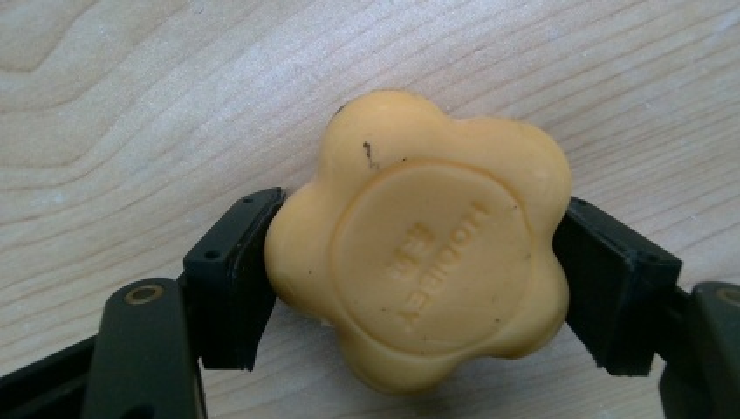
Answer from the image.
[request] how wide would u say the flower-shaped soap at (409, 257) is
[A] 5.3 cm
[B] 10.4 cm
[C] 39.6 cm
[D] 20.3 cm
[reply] A
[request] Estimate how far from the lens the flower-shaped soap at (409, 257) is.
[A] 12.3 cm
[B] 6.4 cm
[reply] B
